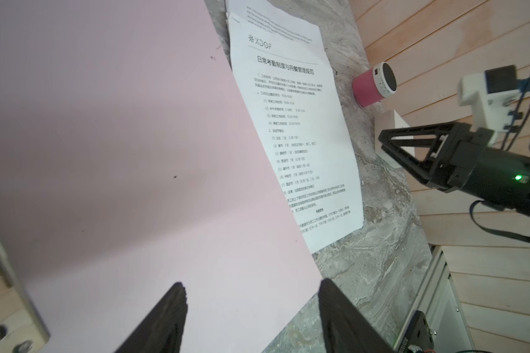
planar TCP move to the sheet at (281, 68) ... Right by 4.9 cm and up by 7.8 cm.
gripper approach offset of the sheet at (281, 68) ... 28.4 cm.
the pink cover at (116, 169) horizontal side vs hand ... Left.
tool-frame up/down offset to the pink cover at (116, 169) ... Up by 1.5 cm.
